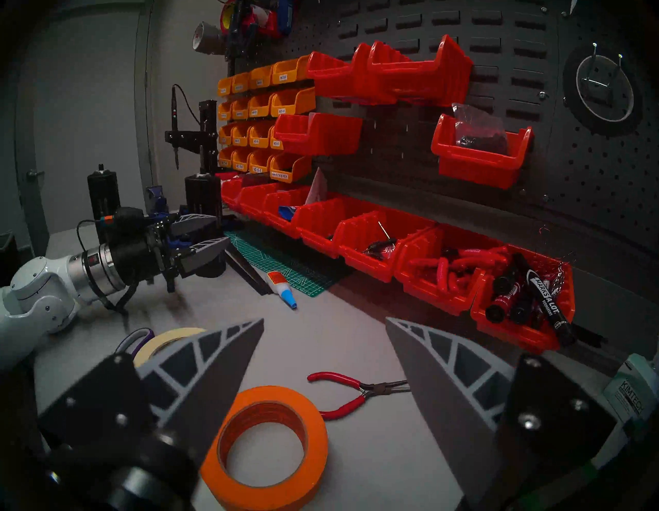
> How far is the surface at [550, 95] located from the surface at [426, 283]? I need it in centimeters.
34.0 cm
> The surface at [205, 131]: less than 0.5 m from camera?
no
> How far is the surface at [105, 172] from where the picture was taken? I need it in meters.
0.435 m
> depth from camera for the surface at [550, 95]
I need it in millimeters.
285 mm
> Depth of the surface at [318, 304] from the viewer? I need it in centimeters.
45.2 cm
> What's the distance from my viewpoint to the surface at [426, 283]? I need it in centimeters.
31.5 cm
